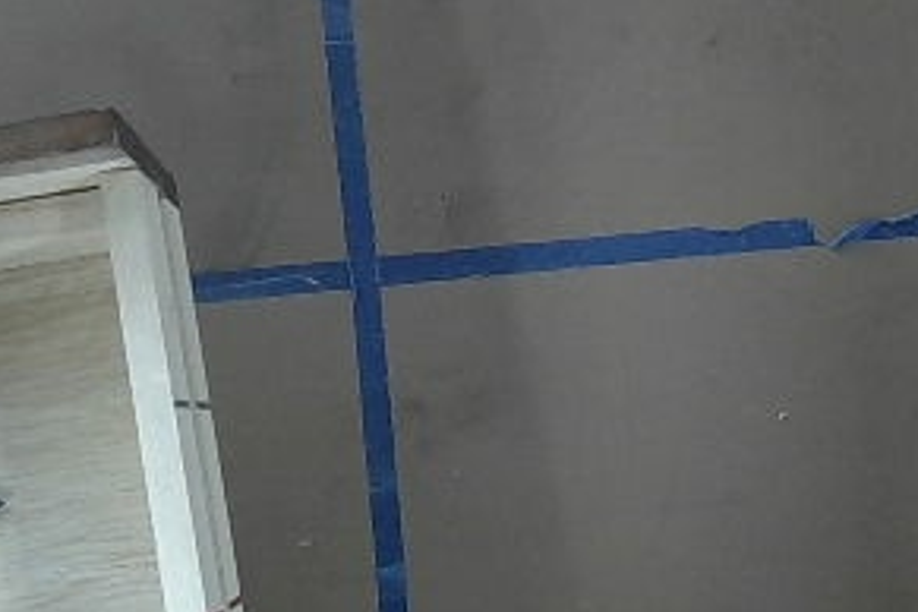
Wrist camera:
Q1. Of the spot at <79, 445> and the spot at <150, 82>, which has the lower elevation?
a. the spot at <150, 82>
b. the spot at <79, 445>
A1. a

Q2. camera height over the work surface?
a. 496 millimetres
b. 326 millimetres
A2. a

